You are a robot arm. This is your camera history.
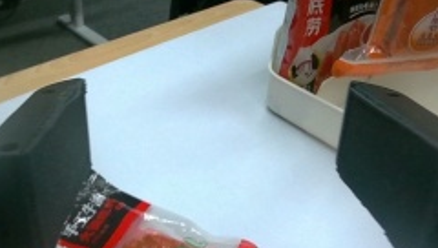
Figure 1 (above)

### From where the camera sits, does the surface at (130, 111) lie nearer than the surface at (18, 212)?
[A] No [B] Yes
[A]

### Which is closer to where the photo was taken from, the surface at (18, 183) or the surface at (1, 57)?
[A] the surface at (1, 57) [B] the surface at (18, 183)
[B]

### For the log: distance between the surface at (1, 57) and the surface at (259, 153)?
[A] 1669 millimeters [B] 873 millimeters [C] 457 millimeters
[A]

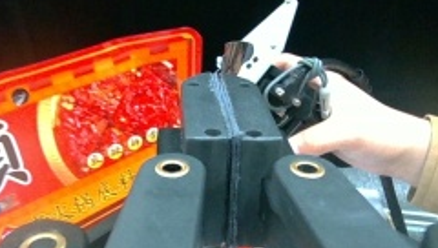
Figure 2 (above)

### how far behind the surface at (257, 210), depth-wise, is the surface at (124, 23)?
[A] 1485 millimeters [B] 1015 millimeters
[B]

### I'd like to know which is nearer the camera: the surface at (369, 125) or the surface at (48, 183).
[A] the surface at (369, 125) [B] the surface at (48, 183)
[B]

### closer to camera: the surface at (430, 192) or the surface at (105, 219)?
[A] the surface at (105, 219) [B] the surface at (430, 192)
[A]

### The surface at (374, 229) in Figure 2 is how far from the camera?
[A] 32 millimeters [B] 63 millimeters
[B]

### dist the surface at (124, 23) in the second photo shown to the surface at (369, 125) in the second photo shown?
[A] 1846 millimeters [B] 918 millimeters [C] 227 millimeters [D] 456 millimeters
[B]

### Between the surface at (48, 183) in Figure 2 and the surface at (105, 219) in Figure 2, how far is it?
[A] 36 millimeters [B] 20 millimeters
[A]

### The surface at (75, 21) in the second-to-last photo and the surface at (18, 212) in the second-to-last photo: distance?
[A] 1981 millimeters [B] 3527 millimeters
[A]

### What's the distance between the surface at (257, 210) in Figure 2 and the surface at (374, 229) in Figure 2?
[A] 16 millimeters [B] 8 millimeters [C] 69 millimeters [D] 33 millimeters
[D]

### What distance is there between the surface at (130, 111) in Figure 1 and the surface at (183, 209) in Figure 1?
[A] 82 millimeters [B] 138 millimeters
[B]

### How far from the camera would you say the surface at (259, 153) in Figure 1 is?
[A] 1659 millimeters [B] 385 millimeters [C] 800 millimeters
[B]

